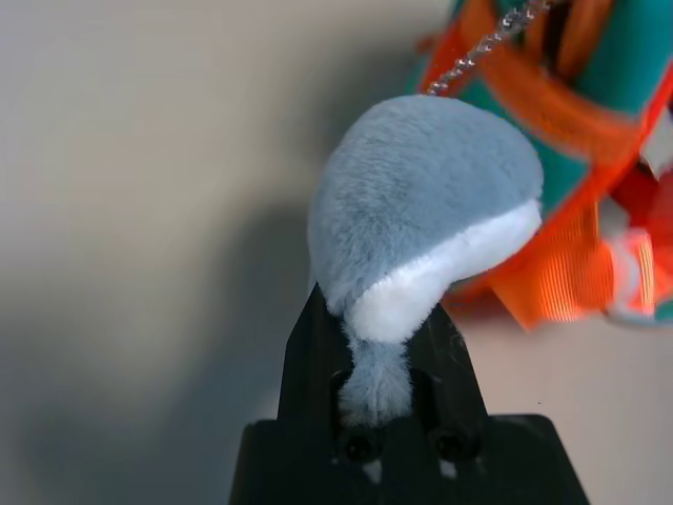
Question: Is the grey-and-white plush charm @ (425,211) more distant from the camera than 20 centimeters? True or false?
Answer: False

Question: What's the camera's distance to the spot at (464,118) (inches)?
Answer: 3.8 inches

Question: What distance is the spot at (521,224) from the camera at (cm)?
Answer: 9.0 centimeters

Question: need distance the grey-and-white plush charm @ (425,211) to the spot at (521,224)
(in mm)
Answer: 22 millimeters

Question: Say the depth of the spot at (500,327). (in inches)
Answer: 8.4 inches

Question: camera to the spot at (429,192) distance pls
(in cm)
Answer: 8.7 centimeters

